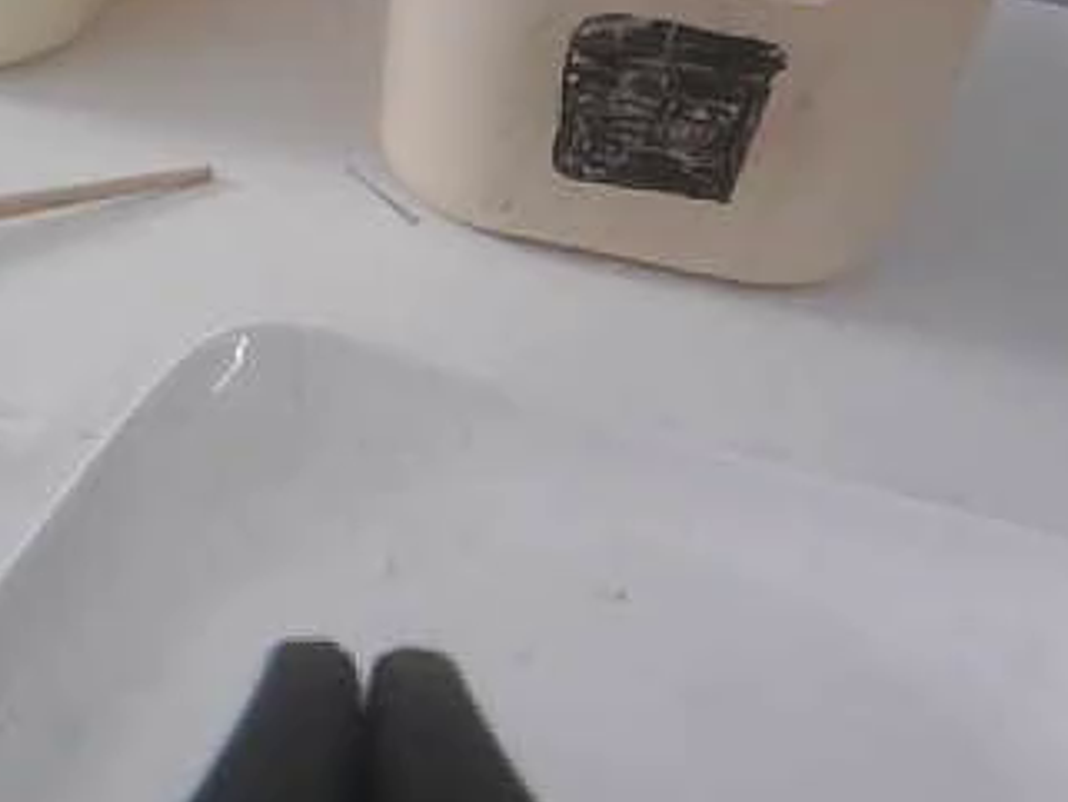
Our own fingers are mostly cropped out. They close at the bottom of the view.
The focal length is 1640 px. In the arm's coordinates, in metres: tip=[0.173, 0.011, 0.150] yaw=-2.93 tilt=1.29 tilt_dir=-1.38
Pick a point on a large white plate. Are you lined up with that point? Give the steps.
Large white plate: pixel (700, 753)
Spot straight below the gripper: below the image
Error right in the image ≈ 0.083 m
Error up in the image ≈ 0.137 m
Image right, in the arm's axes = (cos(yaw), sin(yaw)) = (cos(-2.93), sin(-2.93)) = (-0.978, -0.210)
Image up, in the arm's axes = (-sin(yaw), cos(yaw)) = (0.210, -0.978)
Move = error right × image right + error up × image up = 0.083 × (-0.978, -0.210) + 0.137 × (0.210, -0.978) = (-0.052, -0.151) m
New position = tip + move = (0.173, 0.011) + (-0.052, -0.151) = (0.121, -0.140) m
Length of the move = √((-0.052)² + (-0.151)²) = 0.160 m
Lined up (within 0.02 m)? 0.160 ≥ 0.02, so no
